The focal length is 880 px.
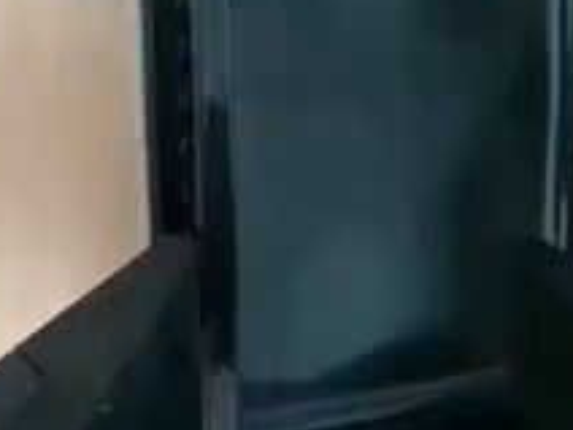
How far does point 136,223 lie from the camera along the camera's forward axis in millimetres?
176

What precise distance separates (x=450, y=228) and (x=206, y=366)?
0.093 metres

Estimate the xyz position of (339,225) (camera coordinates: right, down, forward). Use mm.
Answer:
(11, 2, 182)

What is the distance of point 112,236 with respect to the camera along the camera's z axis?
0.574ft

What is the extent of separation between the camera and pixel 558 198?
19.8 cm

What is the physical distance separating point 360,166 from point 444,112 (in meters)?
0.022

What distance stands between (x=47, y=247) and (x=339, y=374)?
66 mm

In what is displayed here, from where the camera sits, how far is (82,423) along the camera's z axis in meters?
0.064

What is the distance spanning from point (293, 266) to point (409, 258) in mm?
26

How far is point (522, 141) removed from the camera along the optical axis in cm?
19.3

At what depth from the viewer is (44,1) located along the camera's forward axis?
0.162 m

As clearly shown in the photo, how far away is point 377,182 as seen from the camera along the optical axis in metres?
0.183

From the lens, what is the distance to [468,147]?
18.9cm

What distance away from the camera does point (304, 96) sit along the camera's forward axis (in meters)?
0.175

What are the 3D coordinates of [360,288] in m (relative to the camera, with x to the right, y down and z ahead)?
(0.015, 0.015, 0.185)

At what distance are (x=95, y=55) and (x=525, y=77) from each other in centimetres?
9.3

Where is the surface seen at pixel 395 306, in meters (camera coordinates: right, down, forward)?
(0.023, 0.019, 0.189)

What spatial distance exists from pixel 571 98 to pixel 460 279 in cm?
4.7
